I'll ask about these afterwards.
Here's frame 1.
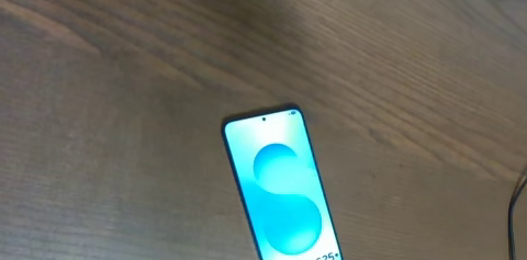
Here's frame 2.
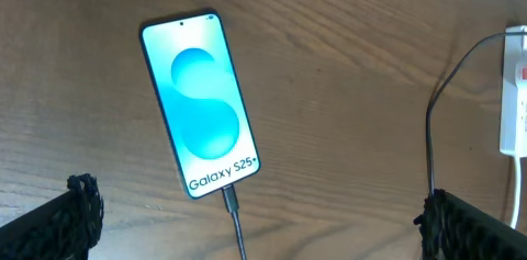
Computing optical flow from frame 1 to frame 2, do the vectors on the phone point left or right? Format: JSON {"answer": "left"}
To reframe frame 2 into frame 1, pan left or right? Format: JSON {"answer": "left"}
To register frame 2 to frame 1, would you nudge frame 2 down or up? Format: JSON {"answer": "down"}
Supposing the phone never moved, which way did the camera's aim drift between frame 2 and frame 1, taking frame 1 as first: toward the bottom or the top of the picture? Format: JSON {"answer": "the bottom"}
